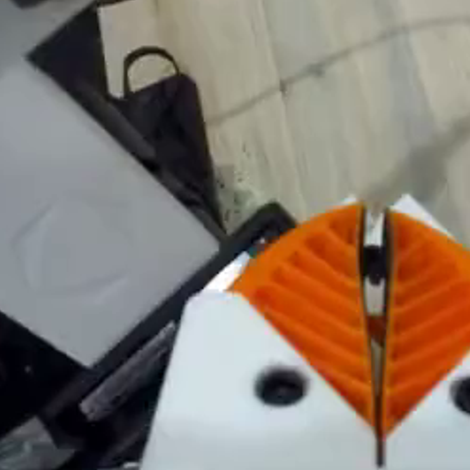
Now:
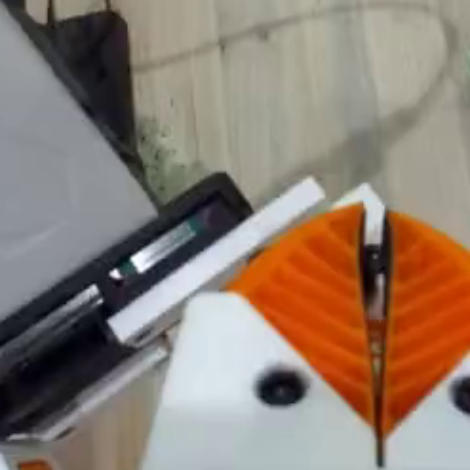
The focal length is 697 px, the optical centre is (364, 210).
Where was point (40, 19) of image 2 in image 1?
[117, 93]
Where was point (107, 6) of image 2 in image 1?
[176, 70]
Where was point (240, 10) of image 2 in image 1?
[295, 53]
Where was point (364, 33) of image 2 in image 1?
[412, 54]
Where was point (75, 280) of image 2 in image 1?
[155, 318]
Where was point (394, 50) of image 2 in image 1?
[443, 65]
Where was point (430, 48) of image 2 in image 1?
out of view
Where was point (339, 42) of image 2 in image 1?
[389, 67]
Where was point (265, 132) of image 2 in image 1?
[331, 162]
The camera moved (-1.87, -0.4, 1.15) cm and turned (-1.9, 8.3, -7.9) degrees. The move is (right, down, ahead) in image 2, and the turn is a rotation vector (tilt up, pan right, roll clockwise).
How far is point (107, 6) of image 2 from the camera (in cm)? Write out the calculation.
Same point in image 1: (176, 70)
Lens distortion: small
Without the rotation = (176, 70) rotated by (1.9, -8.3, 7.9) degrees = (85, 5)
Disparity in x = 85 - 107 = -22 px
Pixels from centre = 85 - 364 = -279 px
Depth = (focal length · move right - pixels from centre · move ahead) / disparity = (697 · (-1.87) - (-279) · 1.15) / (-22) = (-1303.39 - (-320.85)) / (-22) = -982.54 / (-22) = 44.7 cm
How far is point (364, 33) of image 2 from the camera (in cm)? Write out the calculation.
Same point in image 1: (412, 54)
Lens distortion: small
Without the rotation = (412, 54) rotated by (1.9, -8.3, 7.9) degrees = (334, 31)
Disparity in x = 334 - 364 = -30 px
Pixels from centre = 334 - 364 = -30 px
Depth = (focal length · move right - pixels from centre · move ahead) / disparity = (697 · (-1.87) - (-30) · 1.15) / (-30) = (-1303.39 - (-34.5)) / (-30) = -1268.89 / (-30) = 42.3 cm
